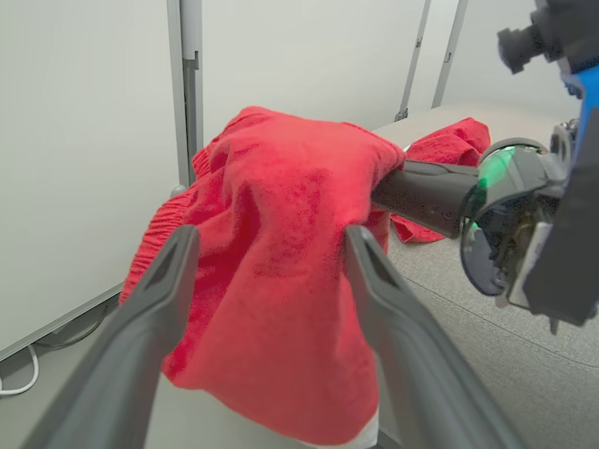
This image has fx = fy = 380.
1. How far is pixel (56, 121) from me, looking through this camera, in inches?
20.6 in
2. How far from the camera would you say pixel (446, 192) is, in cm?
15.0 cm
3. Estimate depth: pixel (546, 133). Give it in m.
0.857 m
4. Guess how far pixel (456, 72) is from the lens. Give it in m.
1.413 m
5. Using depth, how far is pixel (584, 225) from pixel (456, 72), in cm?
151.3 cm
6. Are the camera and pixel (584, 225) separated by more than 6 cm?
Yes
